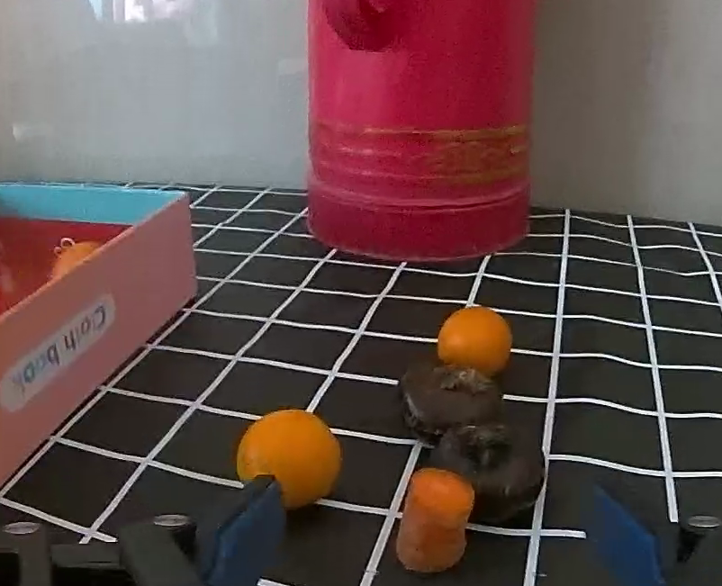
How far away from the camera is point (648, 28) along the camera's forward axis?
1.458 ft

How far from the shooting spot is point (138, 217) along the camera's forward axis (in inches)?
14.05

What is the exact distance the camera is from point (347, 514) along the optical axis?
213mm

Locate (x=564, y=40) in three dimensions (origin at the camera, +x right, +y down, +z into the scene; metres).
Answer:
(0.149, -0.193, 0.467)

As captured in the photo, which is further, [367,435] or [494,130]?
[494,130]

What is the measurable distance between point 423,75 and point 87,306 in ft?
0.721

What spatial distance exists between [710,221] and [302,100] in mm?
348

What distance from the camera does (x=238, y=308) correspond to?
13.99 inches

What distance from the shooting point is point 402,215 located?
1.307 ft

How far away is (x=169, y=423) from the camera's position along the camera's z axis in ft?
0.862

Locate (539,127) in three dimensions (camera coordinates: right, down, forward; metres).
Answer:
(0.136, -0.129, 0.498)

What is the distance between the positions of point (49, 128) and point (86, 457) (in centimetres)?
50.9

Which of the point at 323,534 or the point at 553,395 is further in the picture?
the point at 553,395

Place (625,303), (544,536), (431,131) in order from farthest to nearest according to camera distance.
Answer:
(431,131) → (625,303) → (544,536)

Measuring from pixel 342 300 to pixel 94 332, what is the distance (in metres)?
0.136

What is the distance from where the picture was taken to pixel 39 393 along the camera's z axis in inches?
9.54

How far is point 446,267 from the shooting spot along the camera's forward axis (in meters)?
0.395

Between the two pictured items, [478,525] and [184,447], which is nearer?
[478,525]

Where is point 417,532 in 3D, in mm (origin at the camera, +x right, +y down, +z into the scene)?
(15, 68, 183)

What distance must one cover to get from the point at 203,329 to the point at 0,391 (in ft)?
0.421

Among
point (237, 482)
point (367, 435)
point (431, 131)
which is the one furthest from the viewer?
point (431, 131)

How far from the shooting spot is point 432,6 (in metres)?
0.349

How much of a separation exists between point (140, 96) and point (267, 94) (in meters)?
0.133
